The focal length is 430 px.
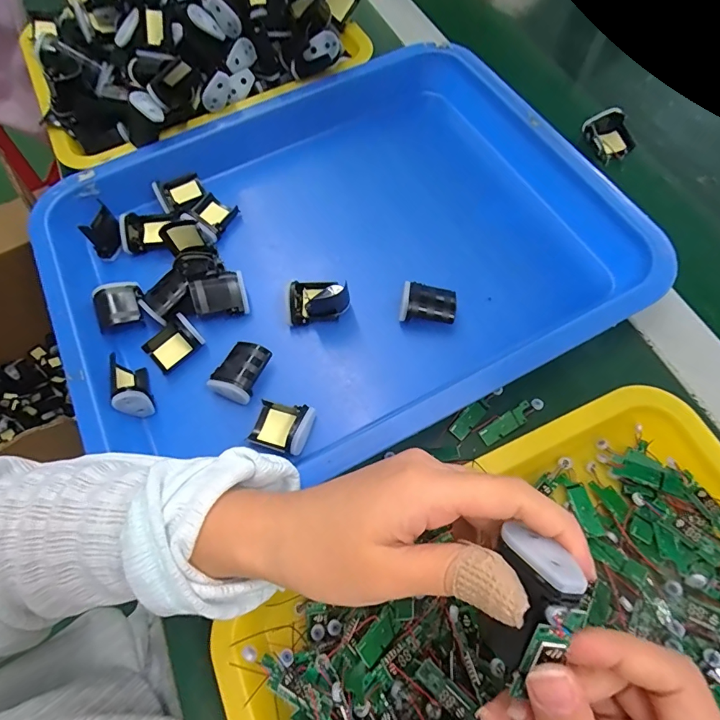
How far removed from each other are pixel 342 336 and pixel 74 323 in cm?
20.3

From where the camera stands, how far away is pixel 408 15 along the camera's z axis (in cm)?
53.6

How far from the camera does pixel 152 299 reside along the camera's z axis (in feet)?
1.130

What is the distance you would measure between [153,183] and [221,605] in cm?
35.6

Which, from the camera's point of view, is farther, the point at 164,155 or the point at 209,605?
the point at 164,155

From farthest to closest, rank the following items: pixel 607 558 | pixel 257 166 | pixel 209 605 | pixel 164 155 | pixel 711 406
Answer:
1. pixel 257 166
2. pixel 164 155
3. pixel 711 406
4. pixel 607 558
5. pixel 209 605

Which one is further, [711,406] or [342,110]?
[342,110]

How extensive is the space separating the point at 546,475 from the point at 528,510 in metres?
0.147

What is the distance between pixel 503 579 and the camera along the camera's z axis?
14.5cm

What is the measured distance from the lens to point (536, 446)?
27.7cm

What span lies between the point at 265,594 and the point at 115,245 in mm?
317

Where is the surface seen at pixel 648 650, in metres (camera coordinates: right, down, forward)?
(0.097, 0.098, 0.144)

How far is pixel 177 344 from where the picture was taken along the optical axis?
35.1cm

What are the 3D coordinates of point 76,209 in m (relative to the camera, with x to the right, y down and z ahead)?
(-0.249, -0.132, 0.374)

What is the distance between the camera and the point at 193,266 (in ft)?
1.156

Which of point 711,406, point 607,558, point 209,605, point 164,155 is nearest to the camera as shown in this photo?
point 209,605

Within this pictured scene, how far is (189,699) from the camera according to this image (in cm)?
25.8

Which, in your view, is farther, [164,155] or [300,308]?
[164,155]

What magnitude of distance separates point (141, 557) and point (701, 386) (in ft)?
1.230

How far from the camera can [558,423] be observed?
282 mm

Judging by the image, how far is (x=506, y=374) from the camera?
0.935ft

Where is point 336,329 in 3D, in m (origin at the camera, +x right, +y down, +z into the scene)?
(-0.020, -0.025, 0.349)

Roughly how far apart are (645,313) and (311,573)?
31.9 cm
